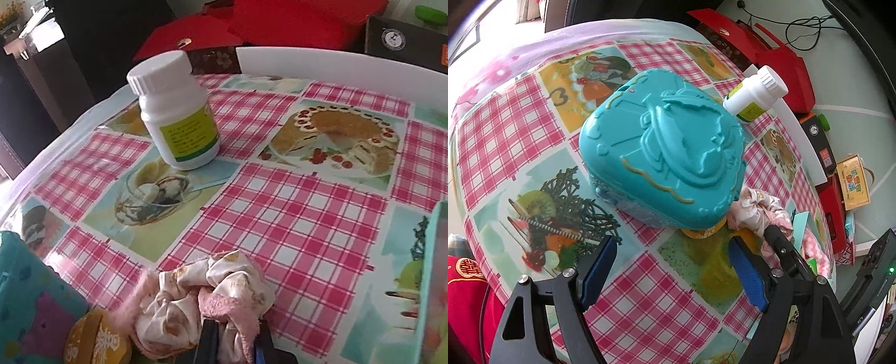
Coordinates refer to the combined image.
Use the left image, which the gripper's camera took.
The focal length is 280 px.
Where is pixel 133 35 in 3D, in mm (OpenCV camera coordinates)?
(-231, -398, 648)

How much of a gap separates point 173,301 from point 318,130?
0.673 ft

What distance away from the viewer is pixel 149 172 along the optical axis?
27.6 cm

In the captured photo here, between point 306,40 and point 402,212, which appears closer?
point 402,212

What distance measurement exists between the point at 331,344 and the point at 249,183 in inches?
5.46

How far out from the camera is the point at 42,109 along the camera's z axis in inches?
24.44

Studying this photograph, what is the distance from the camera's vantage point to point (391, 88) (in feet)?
1.042

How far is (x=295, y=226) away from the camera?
0.597 ft

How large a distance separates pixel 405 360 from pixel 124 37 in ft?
2.595

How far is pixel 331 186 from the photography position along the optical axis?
20.1 cm

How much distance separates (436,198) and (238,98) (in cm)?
24.6

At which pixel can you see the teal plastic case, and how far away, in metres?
[6, 297], 0.103 metres

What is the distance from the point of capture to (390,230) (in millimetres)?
160

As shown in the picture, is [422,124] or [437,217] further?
[422,124]

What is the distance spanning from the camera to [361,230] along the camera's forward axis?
6.59 inches

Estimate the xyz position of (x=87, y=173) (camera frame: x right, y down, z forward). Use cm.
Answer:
(-15.8, -1.7, 30.5)

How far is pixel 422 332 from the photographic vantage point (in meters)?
0.084
